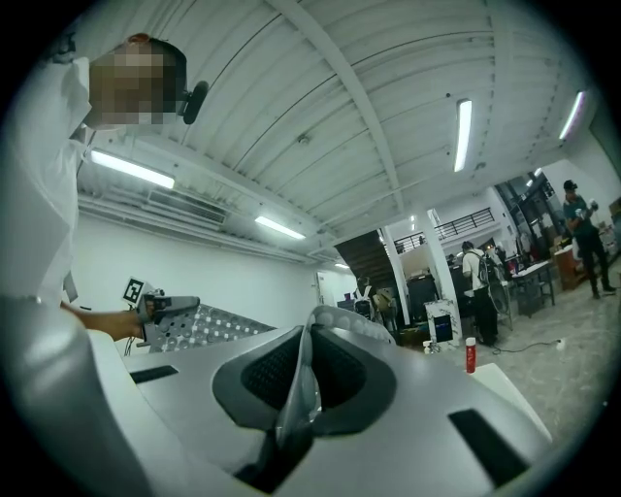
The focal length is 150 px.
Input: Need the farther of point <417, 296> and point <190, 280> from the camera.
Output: point <417, 296>
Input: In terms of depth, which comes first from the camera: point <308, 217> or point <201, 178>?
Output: point <201, 178>
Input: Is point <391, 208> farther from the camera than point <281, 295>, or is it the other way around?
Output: point <281, 295>
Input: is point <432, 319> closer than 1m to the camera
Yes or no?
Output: no
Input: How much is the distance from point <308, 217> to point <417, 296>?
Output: 2.79m
